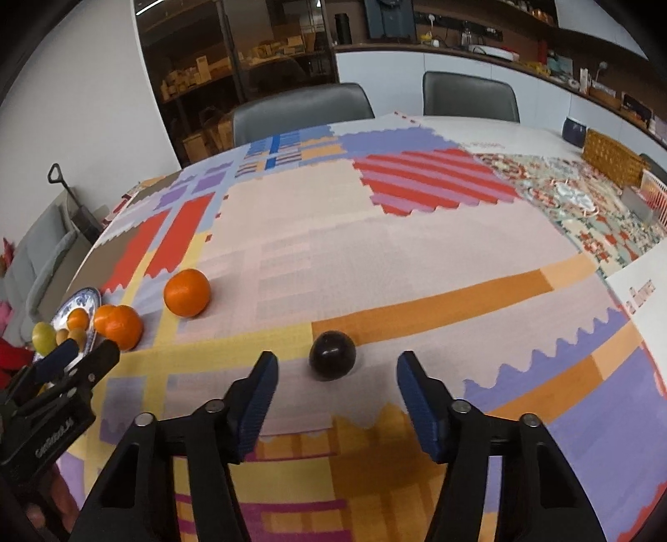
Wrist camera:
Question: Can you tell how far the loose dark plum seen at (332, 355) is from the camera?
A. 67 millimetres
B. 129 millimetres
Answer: B

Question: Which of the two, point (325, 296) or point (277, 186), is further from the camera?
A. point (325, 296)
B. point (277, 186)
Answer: B

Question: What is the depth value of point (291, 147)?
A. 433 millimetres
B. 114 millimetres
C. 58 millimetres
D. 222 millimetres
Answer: A

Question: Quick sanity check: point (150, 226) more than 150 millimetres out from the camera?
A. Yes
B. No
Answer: A

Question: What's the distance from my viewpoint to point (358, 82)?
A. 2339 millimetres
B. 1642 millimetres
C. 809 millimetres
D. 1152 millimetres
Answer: C

